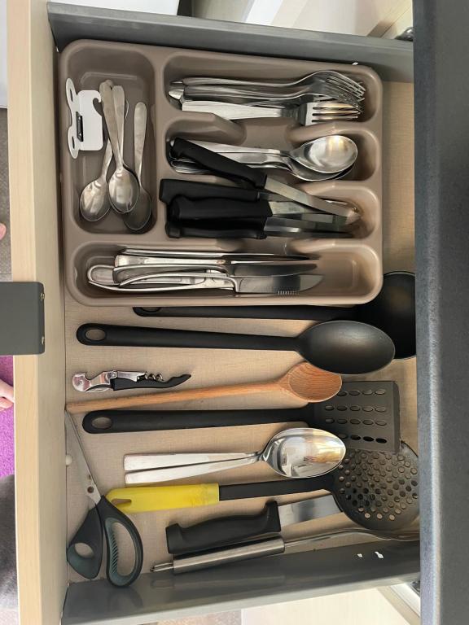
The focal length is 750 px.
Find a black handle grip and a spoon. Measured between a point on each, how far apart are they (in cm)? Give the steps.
Black handle grip: at (190, 418), depth ≈ 76.7 cm
Spoon: at (311, 343), depth ≈ 79.1 cm
Gap in the image plane ≈ 14.8 cm
Depth gap = 79.1 − 76.7 = 2.4 cm
Total distance = √(gap in the image plane² + depth gap²) = √(14.8² + 2.4²) = 15.0 cm
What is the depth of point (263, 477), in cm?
80.0
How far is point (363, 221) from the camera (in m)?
0.779
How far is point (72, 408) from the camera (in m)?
0.747
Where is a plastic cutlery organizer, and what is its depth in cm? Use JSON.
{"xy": [168, 124], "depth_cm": 72.3}
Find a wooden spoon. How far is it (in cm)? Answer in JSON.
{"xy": [289, 384], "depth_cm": 79.0}
